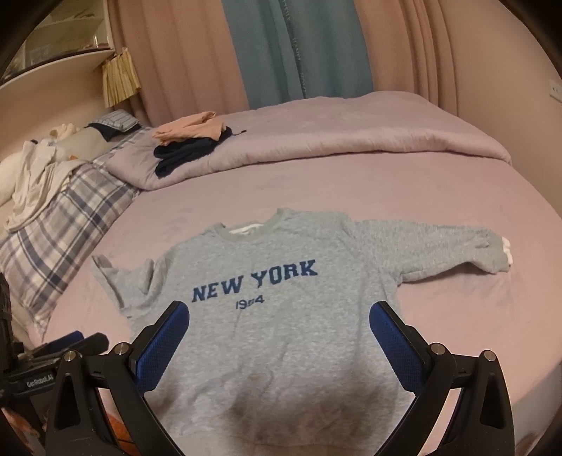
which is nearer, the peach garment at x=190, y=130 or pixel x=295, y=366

Pixel x=295, y=366

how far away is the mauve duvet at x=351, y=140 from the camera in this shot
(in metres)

0.58 metres

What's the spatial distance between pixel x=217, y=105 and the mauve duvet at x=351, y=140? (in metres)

1.11 metres

